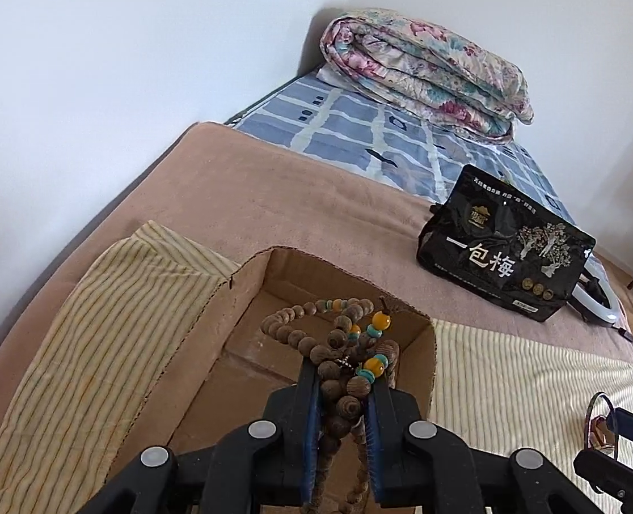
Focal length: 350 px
- Camera-to-open cardboard box at (220,325) range? Roughly is fine.
- 266mm
- Distance of pixel (601,390) relative to the open cardboard box at (220,325)? Roughly is fine.
- 532mm
- Quick one: depth of pixel (616,372)? Roughly is fine.
- 407mm
- Say the depth of pixel (601,390). Roughly is fine.
- 366mm
